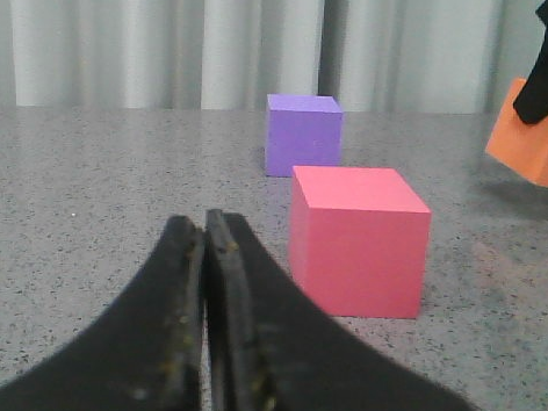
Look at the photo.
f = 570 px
### I need the orange cube at column 535, row 151 at the purple cube at column 303, row 122. Do I move it left or right in the picture?
Left.

### Pretend the robot grabs the red-pink cube at column 358, row 218 and brings it to the orange cube at column 535, row 151. Does the gripper carry it left or right in the frame?
Right.

### If the red-pink cube at column 358, row 218 were slid to the orange cube at column 535, row 151, which way would it move in the image, down or up?
Up.

